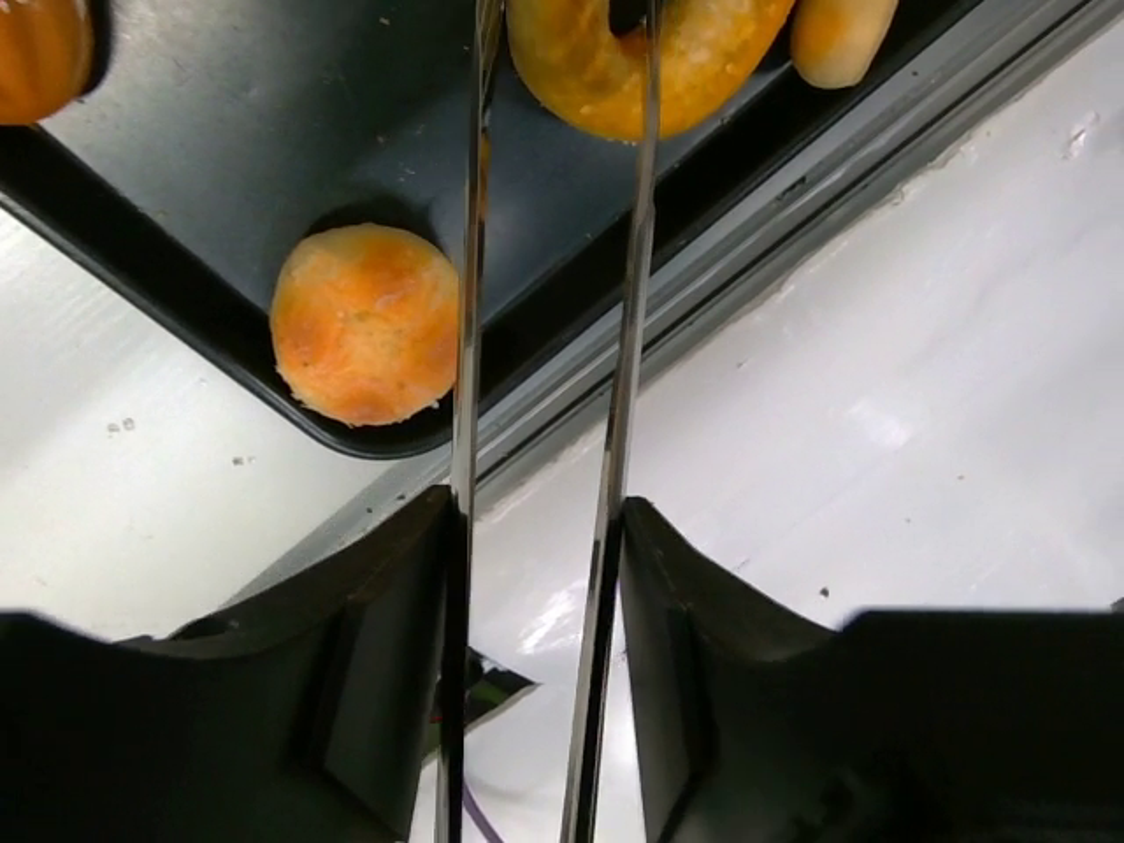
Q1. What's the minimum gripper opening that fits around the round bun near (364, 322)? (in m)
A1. 0.06 m

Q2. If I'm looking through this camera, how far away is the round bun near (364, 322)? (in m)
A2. 0.21 m

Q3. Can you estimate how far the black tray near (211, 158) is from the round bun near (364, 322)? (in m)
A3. 0.07 m

